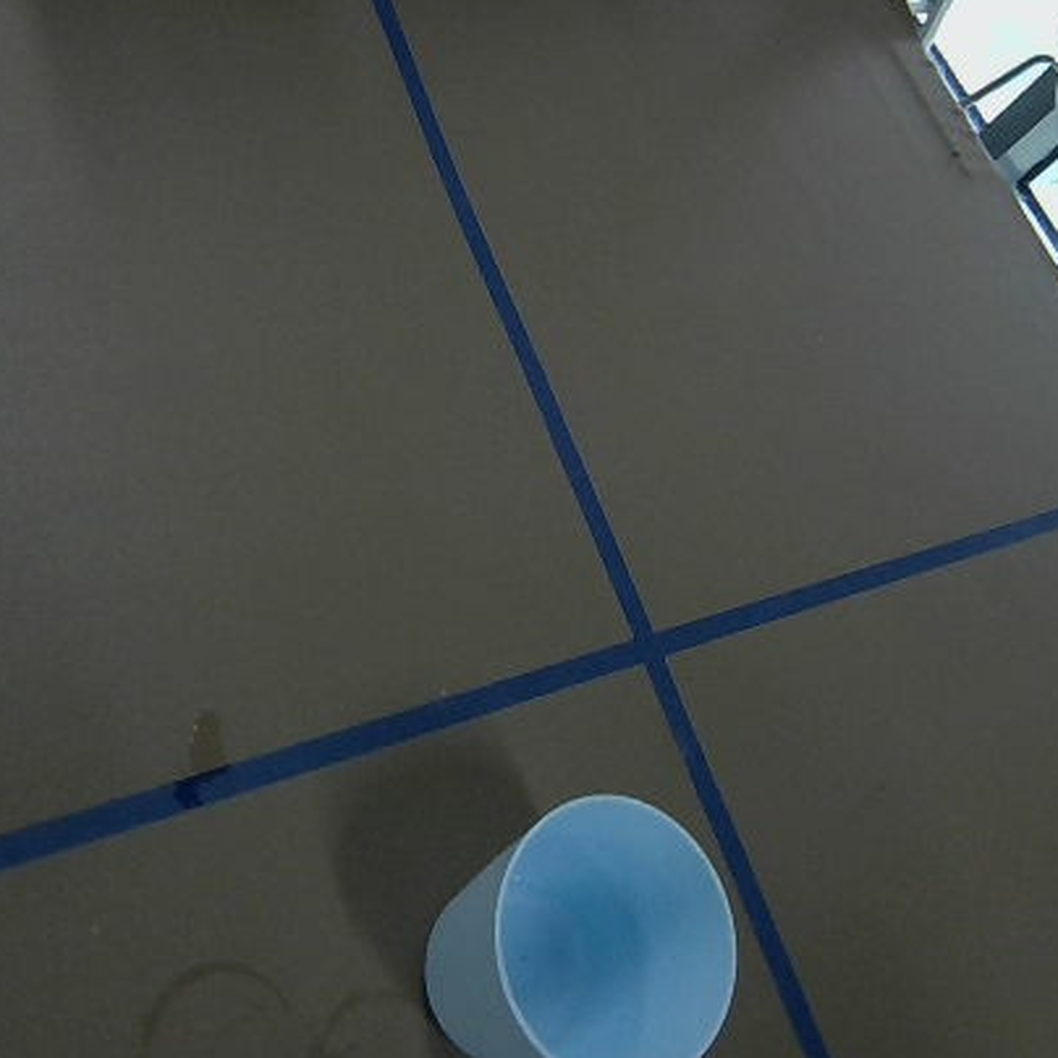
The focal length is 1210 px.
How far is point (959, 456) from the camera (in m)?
0.624
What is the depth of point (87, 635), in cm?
39.4
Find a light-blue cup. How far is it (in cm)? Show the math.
Position in the image: (585, 962)
Opposite edges: (430, 938), (734, 938)
Span in pixels = 734 − 430 = 304 px
Actual span ≈ 9.4 cm
Distance = focal length × actual span ÷ span in pixels = 1210 × 9.4 ÷ 304 = 37.4 cm
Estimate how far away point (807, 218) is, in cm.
65.8
